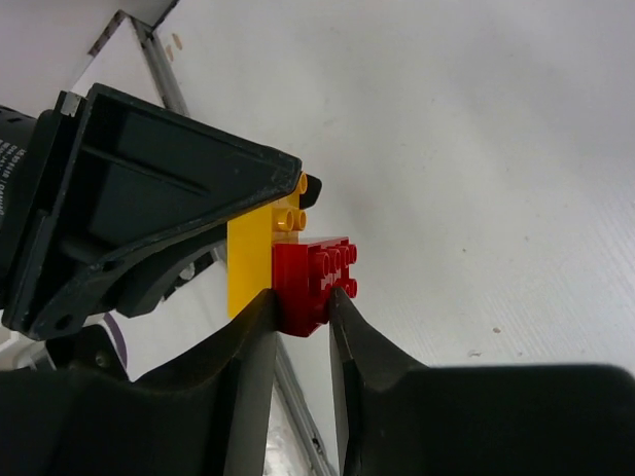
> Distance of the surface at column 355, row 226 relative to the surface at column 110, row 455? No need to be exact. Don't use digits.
Three hundred sixty-five millimetres
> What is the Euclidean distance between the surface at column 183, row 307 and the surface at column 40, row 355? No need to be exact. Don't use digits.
Three hundred thirty-seven millimetres
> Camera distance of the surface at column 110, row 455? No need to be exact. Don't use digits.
Forty millimetres
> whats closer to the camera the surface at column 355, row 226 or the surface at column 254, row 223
The surface at column 254, row 223
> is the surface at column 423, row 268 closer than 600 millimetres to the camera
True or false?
True
